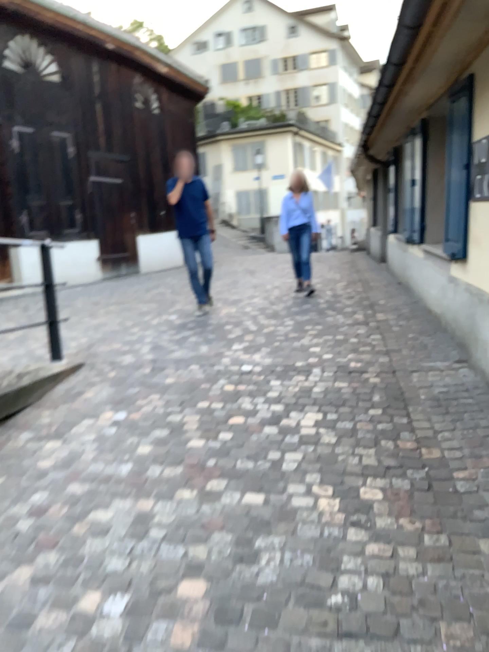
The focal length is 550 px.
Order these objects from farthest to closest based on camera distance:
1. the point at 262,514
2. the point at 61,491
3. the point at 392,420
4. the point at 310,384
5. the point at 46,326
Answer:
the point at 46,326
the point at 310,384
the point at 392,420
the point at 61,491
the point at 262,514

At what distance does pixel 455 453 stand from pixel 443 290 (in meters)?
2.27

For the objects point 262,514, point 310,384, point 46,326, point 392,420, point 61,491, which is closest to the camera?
point 262,514

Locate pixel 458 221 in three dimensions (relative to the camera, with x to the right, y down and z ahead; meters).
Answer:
(1.61, -0.73, 4.10)

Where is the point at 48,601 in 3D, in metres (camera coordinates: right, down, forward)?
(-0.68, 0.98, 1.91)

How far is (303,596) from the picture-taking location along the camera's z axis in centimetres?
186

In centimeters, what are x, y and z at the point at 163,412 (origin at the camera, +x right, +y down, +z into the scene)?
(-50, 59, 343)

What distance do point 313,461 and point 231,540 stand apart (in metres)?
0.71

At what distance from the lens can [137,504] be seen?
8.04 ft

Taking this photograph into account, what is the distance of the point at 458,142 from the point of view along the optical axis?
4043 millimetres

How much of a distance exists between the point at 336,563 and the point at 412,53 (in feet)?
10.8

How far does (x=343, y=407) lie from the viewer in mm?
3336

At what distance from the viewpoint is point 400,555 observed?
2.02 metres

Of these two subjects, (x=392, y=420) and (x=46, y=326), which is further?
(x=46, y=326)

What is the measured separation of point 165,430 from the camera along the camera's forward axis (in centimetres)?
318

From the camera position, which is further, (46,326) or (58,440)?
(46,326)

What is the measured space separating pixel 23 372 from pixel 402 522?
122 inches

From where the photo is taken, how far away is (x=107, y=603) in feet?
6.16

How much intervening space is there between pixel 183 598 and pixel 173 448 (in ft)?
3.70

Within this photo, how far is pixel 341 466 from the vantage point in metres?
2.66

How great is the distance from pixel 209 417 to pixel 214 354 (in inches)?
50.5

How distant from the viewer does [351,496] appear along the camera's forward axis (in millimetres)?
2400

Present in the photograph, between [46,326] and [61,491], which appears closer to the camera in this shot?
[61,491]
